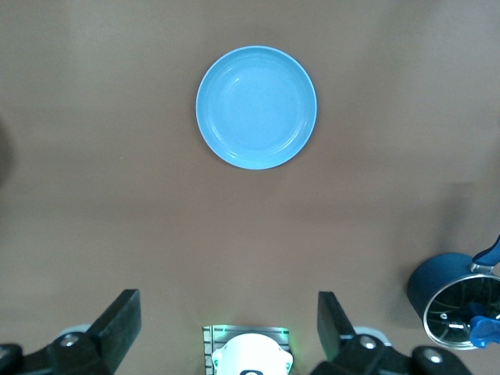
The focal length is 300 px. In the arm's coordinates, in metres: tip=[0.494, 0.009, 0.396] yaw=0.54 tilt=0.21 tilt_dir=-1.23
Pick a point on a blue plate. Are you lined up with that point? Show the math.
Blue plate: at (255, 99)
Spot straight below the gripper: (252, 152)
Error right in the image ≈ 0.007 m
Error up in the image ≈ 0.089 m
Image right, in the arm's axes = (cos(yaw), sin(yaw)) = (cos(0.54), sin(0.54)) = (0.858, 0.514)
Image up, in the arm's axes = (-sin(yaw), cos(yaw)) = (-0.514, 0.858)
Move = error right · image right + error up · image up = 0.007 · (0.858, 0.514) + 0.089 · (-0.514, 0.858) = (-0.040, 0.080) m
New position = tip + move = (0.494, 0.009) + (-0.040, 0.080) = (0.454, 0.089) m
Length of the move = √((-0.040)² + 0.080²) = 0.089 m
Lined up (within 0.02 m)? 0.089 ≥ 0.02, so no
